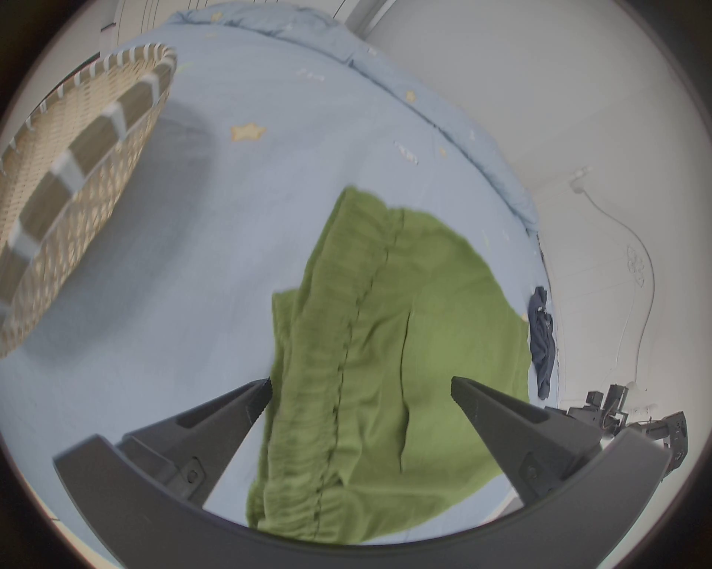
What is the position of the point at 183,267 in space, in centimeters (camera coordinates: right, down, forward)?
(-10.3, -1.0, 9.0)

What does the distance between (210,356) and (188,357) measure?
1.2cm

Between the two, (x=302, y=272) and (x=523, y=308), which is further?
(x=523, y=308)

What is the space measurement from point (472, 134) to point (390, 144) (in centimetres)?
45.7

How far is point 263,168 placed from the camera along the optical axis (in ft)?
0.435

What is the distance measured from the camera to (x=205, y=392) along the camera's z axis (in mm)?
80

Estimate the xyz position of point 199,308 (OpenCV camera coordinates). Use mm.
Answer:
(-90, 13, 90)

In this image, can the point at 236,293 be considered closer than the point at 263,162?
Yes

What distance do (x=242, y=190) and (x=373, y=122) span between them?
248 mm

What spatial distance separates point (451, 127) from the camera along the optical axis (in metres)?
0.422

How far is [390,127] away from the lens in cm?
26.7

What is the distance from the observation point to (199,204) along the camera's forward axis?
0.101 meters

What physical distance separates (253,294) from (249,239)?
3.8 centimetres

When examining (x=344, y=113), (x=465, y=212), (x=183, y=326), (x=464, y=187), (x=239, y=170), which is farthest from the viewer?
(x=464, y=187)

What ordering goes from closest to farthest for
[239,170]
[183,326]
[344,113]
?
[183,326], [239,170], [344,113]

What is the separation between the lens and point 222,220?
108 mm

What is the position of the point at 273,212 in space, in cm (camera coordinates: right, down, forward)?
(-6.1, -5.3, 12.9)

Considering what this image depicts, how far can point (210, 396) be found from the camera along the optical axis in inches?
3.18

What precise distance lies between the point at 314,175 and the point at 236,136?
0.268 feet

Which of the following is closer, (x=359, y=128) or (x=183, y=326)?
(x=183, y=326)

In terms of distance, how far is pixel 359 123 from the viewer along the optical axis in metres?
0.222

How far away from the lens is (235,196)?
0.380 ft

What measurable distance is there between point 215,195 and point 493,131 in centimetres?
189.1
